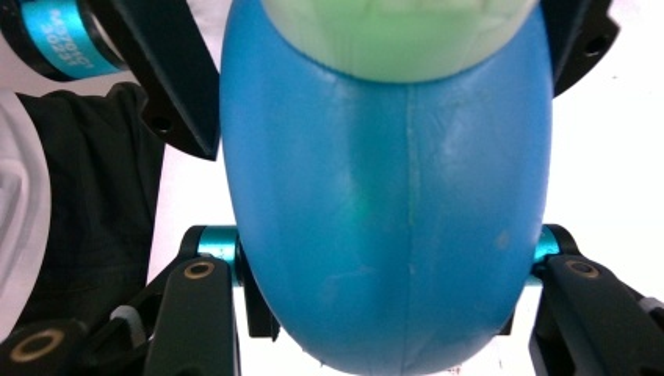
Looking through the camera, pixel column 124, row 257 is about 295 mm away.
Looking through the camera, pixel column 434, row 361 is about 61 mm away.
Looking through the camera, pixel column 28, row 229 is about 271 mm away.
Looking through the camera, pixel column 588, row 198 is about 280 mm away.
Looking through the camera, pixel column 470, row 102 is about 47 mm away.
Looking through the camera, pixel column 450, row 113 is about 47 mm away.
